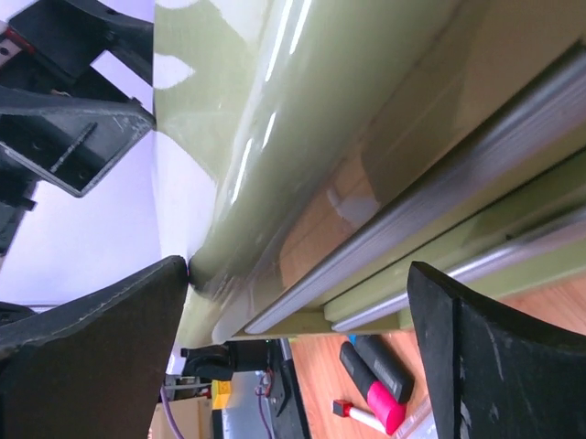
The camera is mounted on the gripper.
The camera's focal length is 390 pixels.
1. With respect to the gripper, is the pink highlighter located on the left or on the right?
right
